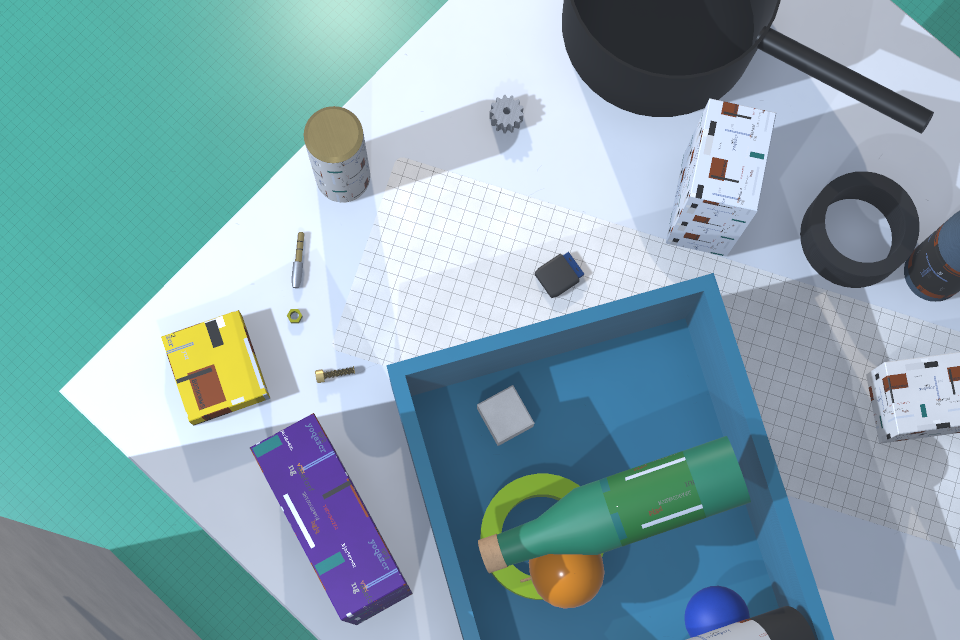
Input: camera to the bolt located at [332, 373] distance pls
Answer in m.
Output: approx. 1.5 metres
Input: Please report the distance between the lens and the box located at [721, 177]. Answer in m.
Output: approx. 1.4 metres
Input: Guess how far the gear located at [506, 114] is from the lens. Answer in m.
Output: approx. 1.5 metres
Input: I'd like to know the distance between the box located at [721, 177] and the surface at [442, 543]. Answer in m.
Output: approx. 0.4 metres
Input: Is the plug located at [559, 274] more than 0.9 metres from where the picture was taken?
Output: yes
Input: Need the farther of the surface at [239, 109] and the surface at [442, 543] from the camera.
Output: the surface at [239, 109]
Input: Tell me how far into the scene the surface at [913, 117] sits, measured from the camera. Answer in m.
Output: approx. 1.4 metres
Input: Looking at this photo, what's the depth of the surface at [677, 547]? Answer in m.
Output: approx. 1.5 metres
